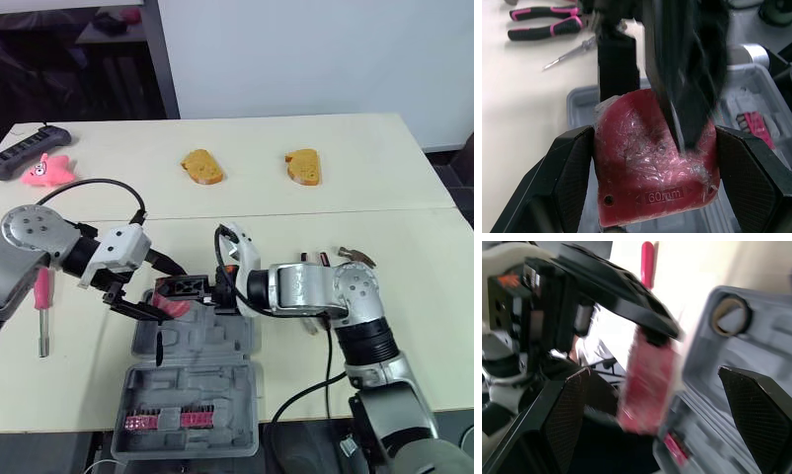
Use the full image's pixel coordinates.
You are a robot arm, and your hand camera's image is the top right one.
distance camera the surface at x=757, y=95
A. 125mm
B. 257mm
B. 257mm
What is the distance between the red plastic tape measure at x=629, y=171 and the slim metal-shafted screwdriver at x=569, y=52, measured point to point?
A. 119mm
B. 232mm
B. 232mm
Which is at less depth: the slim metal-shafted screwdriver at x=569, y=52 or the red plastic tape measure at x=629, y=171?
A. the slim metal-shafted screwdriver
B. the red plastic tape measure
B. the red plastic tape measure
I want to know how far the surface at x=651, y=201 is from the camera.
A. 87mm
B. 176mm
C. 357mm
A. 87mm
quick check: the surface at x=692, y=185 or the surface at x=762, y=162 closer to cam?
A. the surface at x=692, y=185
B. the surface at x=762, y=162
B. the surface at x=762, y=162
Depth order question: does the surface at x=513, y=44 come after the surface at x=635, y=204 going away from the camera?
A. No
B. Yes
B. Yes
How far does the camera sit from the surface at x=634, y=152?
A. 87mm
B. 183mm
A. 87mm
